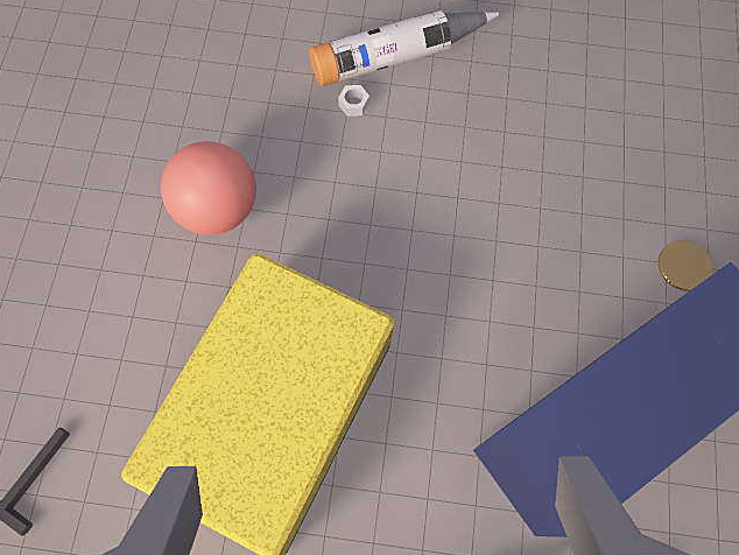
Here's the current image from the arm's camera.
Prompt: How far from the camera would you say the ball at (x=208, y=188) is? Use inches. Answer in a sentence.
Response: The depth of the ball at (x=208, y=188) is 11.0 inches.

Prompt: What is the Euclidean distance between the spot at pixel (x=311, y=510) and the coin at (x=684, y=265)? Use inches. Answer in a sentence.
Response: The vector from the spot at pixel (x=311, y=510) to the coin at (x=684, y=265) has a length of 7.6 inches.

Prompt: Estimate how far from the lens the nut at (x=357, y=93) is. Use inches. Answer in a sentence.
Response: Relative to the camera, the nut at (x=357, y=93) sits at a depth of 13.2 inches.

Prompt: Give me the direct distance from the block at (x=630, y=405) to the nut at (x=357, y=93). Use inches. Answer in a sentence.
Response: Between the block at (x=630, y=405) and the nut at (x=357, y=93), the distance is 7.5 inches.

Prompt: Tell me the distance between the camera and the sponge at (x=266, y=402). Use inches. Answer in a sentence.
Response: The sponge at (x=266, y=402) sits 9.9 inches from the camera.

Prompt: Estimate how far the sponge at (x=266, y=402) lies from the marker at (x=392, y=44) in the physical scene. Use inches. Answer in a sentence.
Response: The actual distance between the marker at (x=392, y=44) and the sponge at (x=266, y=402) is close to 7.1 inches.

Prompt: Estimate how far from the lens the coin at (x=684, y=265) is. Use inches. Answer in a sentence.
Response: The depth of the coin at (x=684, y=265) is 12.2 inches.

